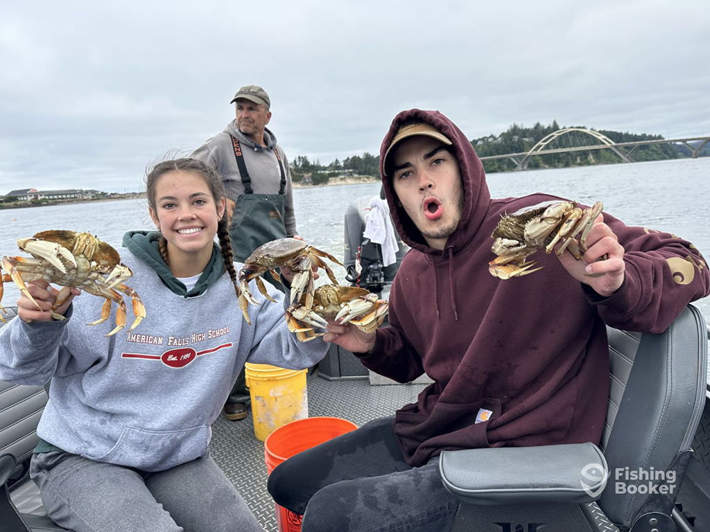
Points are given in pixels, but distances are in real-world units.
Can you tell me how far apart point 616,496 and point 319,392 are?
3115 mm

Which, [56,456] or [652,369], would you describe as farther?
[56,456]

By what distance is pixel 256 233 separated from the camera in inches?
177

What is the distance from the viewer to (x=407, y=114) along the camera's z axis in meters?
2.10

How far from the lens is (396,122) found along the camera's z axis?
2.13 metres

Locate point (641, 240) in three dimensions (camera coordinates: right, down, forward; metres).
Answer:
(1.13, -0.10, 1.80)

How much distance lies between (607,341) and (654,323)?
1.22 ft

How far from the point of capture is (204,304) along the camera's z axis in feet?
7.32

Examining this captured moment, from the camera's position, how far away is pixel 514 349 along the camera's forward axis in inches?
73.8

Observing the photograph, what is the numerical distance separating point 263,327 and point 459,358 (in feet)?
3.24

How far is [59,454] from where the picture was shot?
1.99m

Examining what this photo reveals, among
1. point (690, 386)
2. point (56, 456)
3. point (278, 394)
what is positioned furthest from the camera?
point (278, 394)

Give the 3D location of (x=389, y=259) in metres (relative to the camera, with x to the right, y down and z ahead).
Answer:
(0.44, -0.08, 5.80)

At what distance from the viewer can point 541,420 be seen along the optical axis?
5.76 ft

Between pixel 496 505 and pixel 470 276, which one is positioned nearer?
pixel 496 505

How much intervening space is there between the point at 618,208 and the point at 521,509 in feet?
52.0

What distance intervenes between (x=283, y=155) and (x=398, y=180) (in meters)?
3.02

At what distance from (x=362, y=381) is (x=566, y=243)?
3399mm

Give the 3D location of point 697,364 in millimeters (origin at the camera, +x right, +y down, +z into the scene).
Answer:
(1121, 321, 1497)

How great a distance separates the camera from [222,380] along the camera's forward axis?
2.23m

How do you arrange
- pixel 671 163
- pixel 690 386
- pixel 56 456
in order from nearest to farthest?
pixel 690 386 → pixel 56 456 → pixel 671 163

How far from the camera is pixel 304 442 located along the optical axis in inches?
109
